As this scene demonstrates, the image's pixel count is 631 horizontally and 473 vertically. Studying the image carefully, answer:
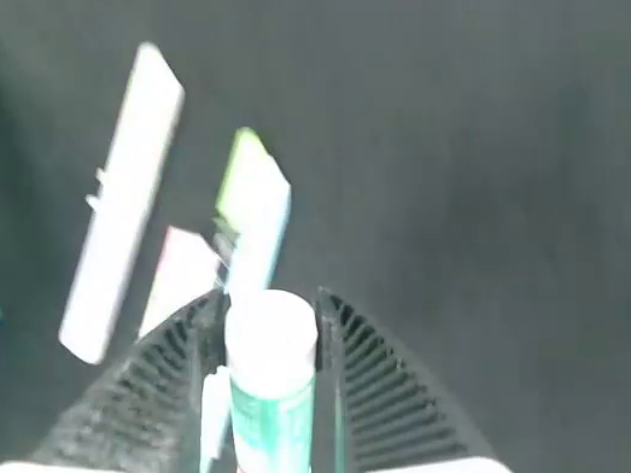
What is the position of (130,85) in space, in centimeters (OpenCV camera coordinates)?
(-9.4, -7.7, 27.6)

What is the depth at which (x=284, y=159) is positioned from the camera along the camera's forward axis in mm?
281

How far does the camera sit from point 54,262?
0.266 metres

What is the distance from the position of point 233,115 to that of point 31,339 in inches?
5.84

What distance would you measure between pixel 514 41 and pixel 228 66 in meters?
0.153

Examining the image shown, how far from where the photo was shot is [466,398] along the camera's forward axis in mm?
281

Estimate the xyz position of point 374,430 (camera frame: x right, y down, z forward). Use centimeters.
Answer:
(1.0, 3.2, 9.0)

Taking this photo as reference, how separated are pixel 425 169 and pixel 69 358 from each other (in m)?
0.202

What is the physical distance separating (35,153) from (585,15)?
0.977 feet

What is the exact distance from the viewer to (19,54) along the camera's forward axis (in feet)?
0.891

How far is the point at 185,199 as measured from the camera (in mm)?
275

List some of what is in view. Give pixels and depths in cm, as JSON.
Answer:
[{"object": "white tube", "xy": [272, 401], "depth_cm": 12.2}]

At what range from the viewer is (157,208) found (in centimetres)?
27.3

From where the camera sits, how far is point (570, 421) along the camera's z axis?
0.286 meters

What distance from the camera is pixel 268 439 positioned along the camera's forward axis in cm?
13.2
